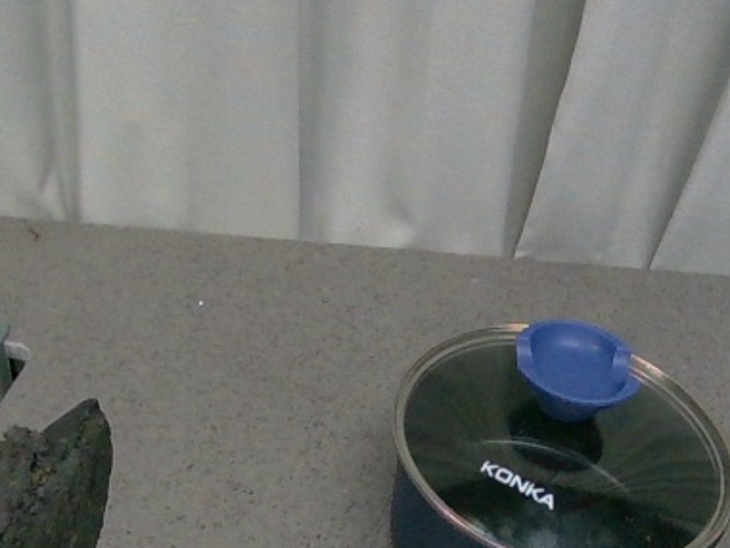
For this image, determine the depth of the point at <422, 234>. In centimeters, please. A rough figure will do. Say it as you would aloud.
Seventy centimetres.

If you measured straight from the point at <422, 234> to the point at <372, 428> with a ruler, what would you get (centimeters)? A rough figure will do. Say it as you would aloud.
Twenty-four centimetres.

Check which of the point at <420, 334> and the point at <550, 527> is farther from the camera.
The point at <420, 334>.

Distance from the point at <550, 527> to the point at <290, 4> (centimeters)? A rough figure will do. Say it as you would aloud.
Forty-three centimetres.

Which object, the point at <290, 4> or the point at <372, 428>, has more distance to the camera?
The point at <290, 4>.

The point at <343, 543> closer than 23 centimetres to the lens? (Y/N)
N.

